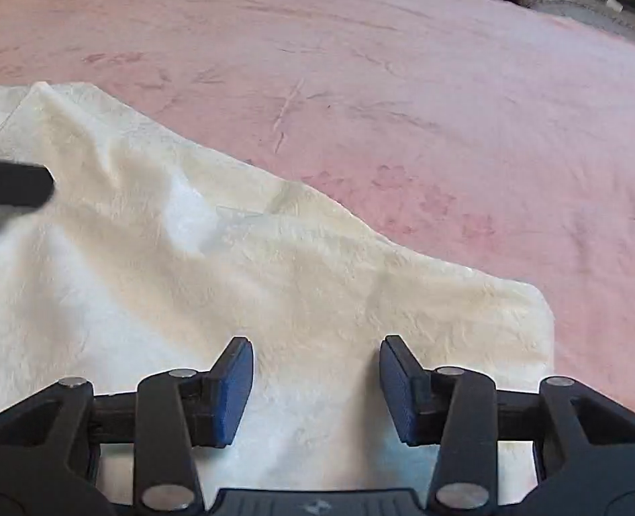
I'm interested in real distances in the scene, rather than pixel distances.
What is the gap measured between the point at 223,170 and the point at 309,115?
0.124m

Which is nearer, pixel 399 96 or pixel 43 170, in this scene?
pixel 43 170

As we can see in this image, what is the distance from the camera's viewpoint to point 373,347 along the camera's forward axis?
0.149m

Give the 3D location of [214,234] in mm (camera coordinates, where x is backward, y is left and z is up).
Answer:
(-175, 36, 8)

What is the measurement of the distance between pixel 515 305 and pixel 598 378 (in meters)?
0.065

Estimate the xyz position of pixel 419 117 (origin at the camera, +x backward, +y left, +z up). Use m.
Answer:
(-0.320, -0.068, 0.093)

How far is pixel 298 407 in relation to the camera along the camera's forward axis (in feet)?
0.444

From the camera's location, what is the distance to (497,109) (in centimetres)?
34.2

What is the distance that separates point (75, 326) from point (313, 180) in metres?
0.150

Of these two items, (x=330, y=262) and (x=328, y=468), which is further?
(x=330, y=262)

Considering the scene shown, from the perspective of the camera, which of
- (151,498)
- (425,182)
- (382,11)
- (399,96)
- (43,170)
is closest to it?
(151,498)

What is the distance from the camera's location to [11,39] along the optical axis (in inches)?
15.43

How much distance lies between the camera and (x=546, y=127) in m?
0.329

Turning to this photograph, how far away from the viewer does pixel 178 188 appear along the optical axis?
18.7 centimetres

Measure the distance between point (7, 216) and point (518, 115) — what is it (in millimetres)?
333

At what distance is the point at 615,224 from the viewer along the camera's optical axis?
0.831 ft

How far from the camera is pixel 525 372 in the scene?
0.140 meters

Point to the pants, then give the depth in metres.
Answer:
[187,266], 0.164 metres
